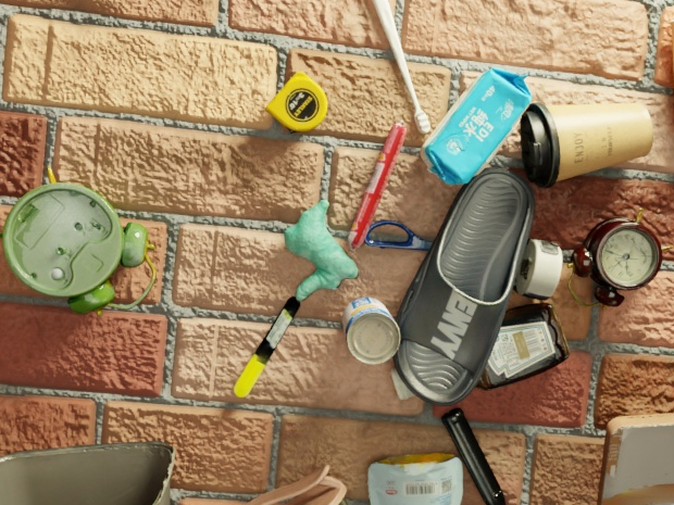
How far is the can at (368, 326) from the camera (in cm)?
103.9
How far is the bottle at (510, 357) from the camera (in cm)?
110.4
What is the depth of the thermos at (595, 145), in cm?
108.3
